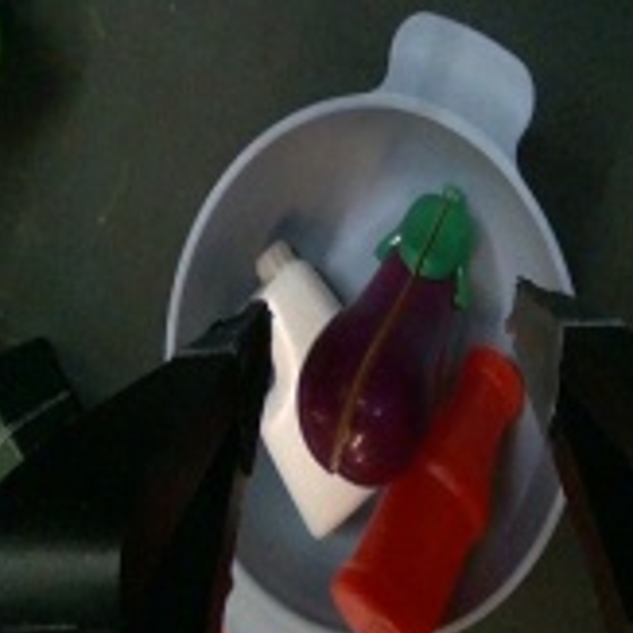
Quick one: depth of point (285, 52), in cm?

about 20.5cm

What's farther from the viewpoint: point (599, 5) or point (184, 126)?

point (184, 126)

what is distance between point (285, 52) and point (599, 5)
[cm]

about 10.2cm

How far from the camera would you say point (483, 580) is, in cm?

about 16.3cm

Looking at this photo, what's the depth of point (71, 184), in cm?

about 23.3cm

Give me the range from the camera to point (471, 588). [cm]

about 16.5cm

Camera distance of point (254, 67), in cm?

about 20.9cm

